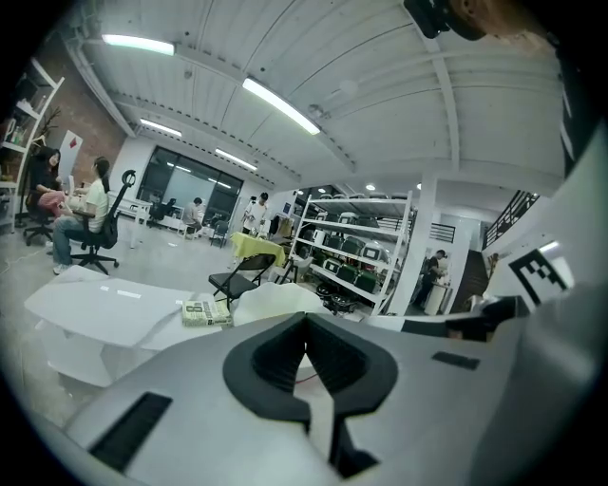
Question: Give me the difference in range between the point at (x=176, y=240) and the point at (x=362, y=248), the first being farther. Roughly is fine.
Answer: 3 feet

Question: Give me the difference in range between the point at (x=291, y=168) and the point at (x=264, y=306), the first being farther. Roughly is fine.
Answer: 9 feet

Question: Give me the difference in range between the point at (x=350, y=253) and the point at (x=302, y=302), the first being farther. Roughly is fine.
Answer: 2 feet

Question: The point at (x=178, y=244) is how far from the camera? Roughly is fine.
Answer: 9 feet

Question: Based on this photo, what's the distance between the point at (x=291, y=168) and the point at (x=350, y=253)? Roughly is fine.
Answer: 11 feet

